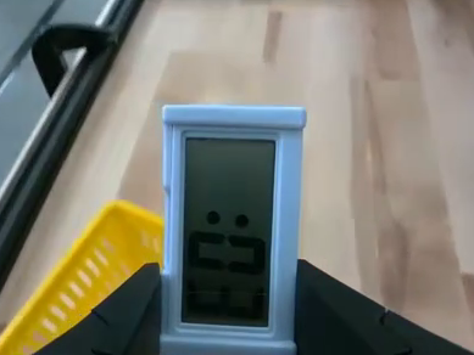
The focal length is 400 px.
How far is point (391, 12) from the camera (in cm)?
36.8
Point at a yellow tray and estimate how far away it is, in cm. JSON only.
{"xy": [117, 246], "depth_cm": 21.5}
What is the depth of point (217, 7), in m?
0.407
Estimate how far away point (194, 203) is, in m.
0.091
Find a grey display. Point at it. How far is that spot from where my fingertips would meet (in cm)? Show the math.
Where the fingertips would meet: at (229, 276), depth ≈ 11.0 cm
Grey display: at (230, 163), depth ≈ 9.0 cm
Ahead = object depth - fingertip depth = 9.0 - 11.0 = -2.0 cm
Right of the fingertips ≈ -0.1 cm
Down from the fingertips ≈ -2.9 cm
Distance = sqrt(ahead^2 + right^2 + down^2) = sqrt((-2.0)^2 + (-0.1)^2 + (-2.9)^2) = 3.5 cm
